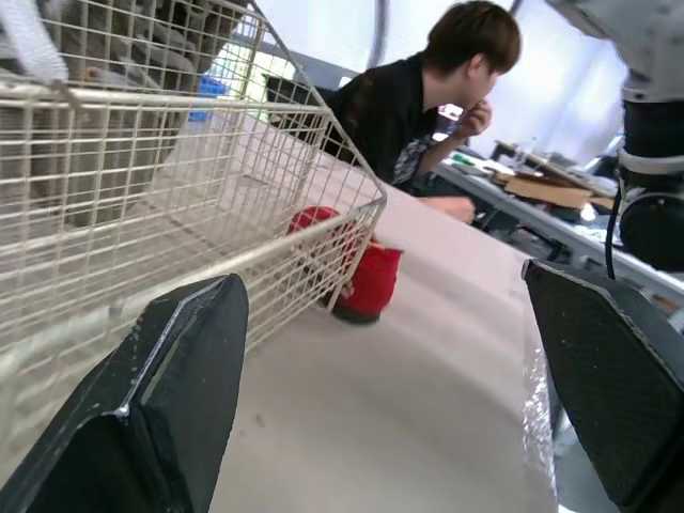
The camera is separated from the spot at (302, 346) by 28.5 cm.
